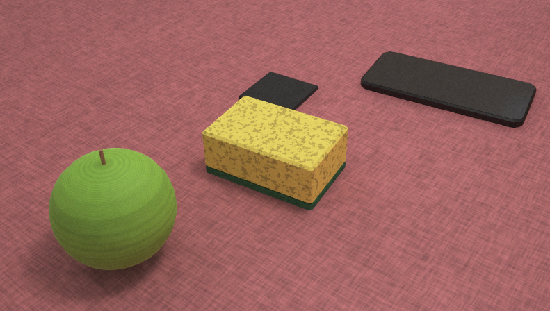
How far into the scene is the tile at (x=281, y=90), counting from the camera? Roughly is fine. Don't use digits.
fifty-five centimetres

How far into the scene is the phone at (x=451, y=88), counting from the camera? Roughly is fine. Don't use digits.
fifty-four centimetres

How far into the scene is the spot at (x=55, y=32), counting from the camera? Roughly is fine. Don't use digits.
sixty-seven centimetres

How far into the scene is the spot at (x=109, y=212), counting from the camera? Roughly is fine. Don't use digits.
thirty-four centimetres

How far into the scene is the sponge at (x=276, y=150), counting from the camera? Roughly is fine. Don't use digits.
forty-two centimetres

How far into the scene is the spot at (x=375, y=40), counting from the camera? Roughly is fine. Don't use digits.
sixty-four centimetres

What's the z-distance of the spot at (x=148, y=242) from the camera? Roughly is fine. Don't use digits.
thirty-six centimetres

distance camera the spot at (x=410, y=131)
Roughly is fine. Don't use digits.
fifty centimetres

